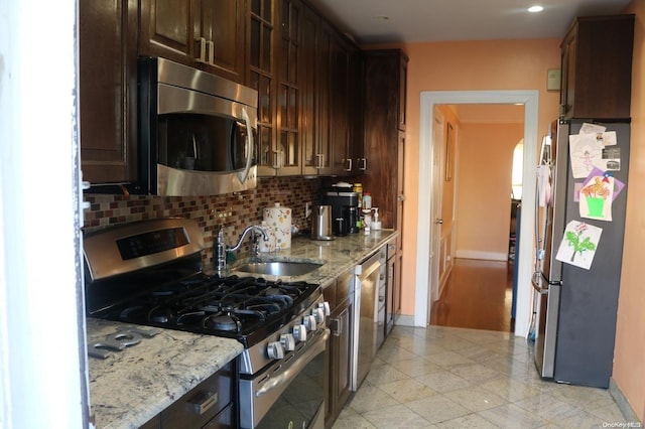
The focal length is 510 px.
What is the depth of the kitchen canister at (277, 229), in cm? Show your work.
Opposite edges: (276, 202), (277, 250)
Actual span ≈ 29.4 cm
Span in the image = sqrt((277 - 276)^2 + (250 - 202)^2) = 48 px
Depth = focal length * actual span / span in the image = 510 * 29.4 / 48 = 312.4 cm
